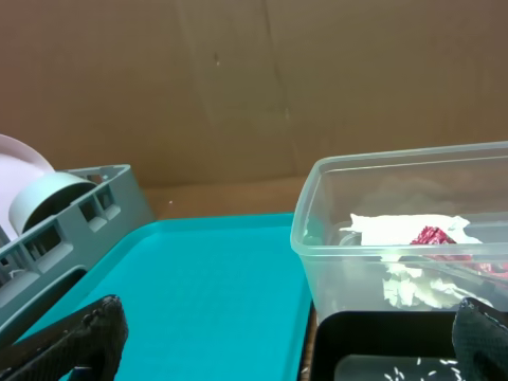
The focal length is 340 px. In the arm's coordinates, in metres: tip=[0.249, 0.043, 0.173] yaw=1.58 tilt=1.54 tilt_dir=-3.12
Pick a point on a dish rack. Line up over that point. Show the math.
Dish rack: pixel (21, 276)
Spot straight below the gripper: below the image
Gap right in the image ≈ -0.325 m
Gap up in the image ≈ 0.223 m
Image right, in the arm's axes = (cos(yaw), sin(yaw)) = (cos(1.58), sin(1.58)) = (-0.009, 1.000)
Image up, in the arm's axes = (-sin(yaw), cos(yaw)) = (-1.000, -0.009)
Move = gap right × image right + gap up × image up = -0.325 × (-0.009, 1.000) + 0.223 × (-1.000, -0.009) = (-0.220, -0.327) m
New position = tip + move = (0.249, 0.043) + (-0.220, -0.327) = (0.029, -0.284) m
Length of the move = √((-0.220)² + (-0.327)²) = 0.394 m
Lined up before moving (within 0.02 m)? 0.394 ≥ 0.02, so no
